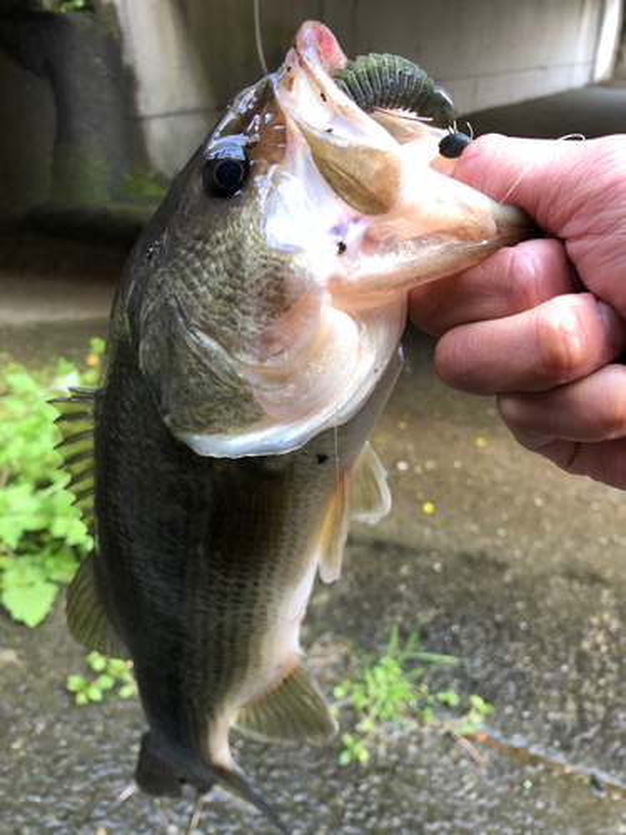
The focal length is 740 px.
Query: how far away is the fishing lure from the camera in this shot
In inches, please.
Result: Somewhere near 7.1 in.
